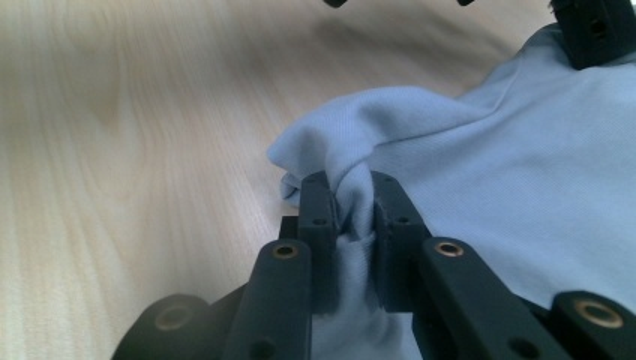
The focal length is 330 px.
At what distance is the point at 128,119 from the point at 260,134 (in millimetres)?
61

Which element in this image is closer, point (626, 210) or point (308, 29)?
point (626, 210)

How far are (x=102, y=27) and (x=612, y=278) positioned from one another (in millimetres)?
253

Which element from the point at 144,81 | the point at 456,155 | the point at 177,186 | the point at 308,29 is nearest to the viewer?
the point at 456,155

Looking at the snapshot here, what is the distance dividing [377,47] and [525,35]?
89mm

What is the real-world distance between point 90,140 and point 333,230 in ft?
0.398

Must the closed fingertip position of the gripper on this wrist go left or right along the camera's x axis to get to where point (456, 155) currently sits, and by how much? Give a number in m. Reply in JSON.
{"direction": "right", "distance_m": 0.036}

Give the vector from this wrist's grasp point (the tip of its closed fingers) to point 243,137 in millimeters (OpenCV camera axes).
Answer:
(-41, -25, 28)

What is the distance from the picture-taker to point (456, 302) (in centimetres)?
5.3

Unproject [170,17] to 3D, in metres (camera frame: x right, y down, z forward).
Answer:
(-0.088, -0.097, 0.193)

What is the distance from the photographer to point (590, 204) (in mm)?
98

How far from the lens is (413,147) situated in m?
0.102

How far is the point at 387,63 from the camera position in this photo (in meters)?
0.170

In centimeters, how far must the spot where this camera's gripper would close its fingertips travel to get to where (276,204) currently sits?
2.5

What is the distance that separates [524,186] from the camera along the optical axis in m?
0.101

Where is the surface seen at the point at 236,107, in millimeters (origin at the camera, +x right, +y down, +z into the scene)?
(-38, -33, 151)

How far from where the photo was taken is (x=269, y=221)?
11.9 cm

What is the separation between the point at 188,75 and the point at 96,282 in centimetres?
10.4

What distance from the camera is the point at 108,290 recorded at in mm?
104

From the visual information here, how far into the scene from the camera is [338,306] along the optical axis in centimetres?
7.8

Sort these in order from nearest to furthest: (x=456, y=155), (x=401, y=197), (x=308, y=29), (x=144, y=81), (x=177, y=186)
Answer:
1. (x=401, y=197)
2. (x=456, y=155)
3. (x=177, y=186)
4. (x=144, y=81)
5. (x=308, y=29)

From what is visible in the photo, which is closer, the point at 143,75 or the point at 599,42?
the point at 599,42

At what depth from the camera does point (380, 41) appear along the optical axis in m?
0.181

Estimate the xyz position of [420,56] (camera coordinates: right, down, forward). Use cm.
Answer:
(5.5, -6.6, 17.4)

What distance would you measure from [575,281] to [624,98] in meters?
0.084

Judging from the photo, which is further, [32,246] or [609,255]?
[32,246]

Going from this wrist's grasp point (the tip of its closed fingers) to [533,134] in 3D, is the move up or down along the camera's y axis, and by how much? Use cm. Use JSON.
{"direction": "up", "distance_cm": 2.2}
